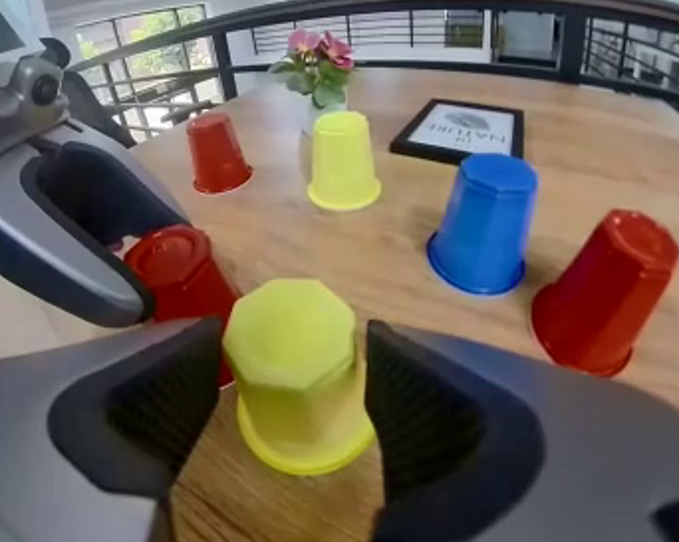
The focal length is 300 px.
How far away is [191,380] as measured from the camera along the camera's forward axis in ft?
0.27

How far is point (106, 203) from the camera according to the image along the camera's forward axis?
149mm

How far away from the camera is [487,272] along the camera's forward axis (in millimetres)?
197

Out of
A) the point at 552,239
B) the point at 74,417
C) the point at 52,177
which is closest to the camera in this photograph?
the point at 74,417

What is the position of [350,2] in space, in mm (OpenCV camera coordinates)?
(59, -761, 647)

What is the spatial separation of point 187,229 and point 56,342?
6.19 inches

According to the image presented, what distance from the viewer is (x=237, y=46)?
16.693ft

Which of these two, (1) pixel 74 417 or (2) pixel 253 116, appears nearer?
(1) pixel 74 417

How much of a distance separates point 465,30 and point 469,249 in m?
5.69

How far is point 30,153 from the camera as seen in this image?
0.09 metres

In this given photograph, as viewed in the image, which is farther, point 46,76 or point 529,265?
point 529,265

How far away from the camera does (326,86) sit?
12.11 inches

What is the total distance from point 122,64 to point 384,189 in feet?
19.70

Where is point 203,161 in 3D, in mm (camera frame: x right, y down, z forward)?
(-145, -112, 283)

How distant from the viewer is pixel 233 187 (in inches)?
12.18

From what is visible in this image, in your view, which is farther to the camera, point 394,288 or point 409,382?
point 394,288

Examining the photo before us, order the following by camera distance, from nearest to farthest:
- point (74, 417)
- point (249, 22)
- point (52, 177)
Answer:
point (74, 417) → point (52, 177) → point (249, 22)

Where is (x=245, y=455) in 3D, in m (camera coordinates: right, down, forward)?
(-0.044, 0.096, 0.146)

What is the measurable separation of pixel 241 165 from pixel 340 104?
15.0cm

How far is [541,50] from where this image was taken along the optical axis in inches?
138.84

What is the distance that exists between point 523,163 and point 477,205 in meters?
0.04

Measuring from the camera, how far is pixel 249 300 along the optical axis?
0.12 metres

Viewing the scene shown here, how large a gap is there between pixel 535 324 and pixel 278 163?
305 mm
